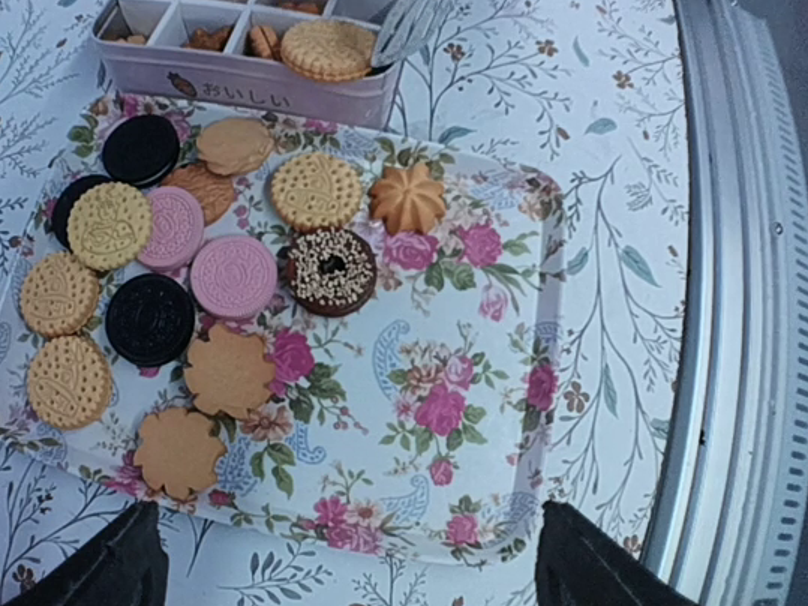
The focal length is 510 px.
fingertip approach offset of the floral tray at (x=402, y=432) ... 0.121 metres
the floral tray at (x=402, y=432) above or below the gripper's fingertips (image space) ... above
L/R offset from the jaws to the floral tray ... 0.025 metres right
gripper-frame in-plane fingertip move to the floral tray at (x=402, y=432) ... 0.025 metres right, 0.083 metres down
